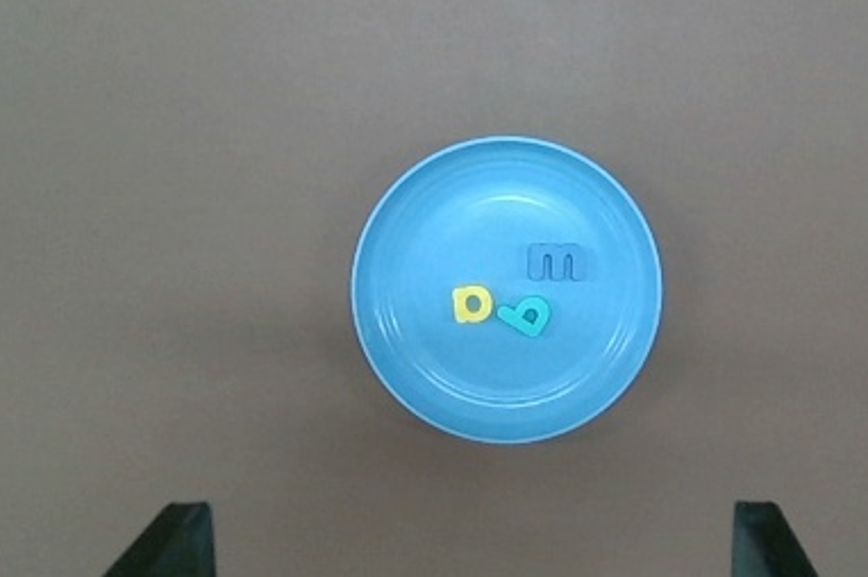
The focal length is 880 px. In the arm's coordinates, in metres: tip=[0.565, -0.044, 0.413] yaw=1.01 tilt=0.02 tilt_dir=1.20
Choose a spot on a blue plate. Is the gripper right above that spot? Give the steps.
Blue plate: pixel (507, 264)
Spot straight below the gripper: (502, 232)
Gap right in the image ≈ 0.003 m
Gap up in the image ≈ -0.022 m
Image right, in the arm's axes = (cos(yaw), sin(yaw)) = (cos(1.01), sin(1.01)) = (0.532, 0.847)
Image up, in the arm's axes = (-sin(yaw), cos(yaw)) = (-0.847, 0.532)
Move = gap right × image right + gap up × image up = 0.003 × (0.532, 0.847) + (-0.022) × (-0.847, 0.532) = (0.020, -0.009) m
Target = tip + move = (0.565, -0.044) + (0.020, -0.009) = (0.585, -0.053) m
Length of the move = √(0.020² + (-0.009)²) = 0.022 m
Lined up (within 0.02 m)? 0.022 ≥ 0.02, so no
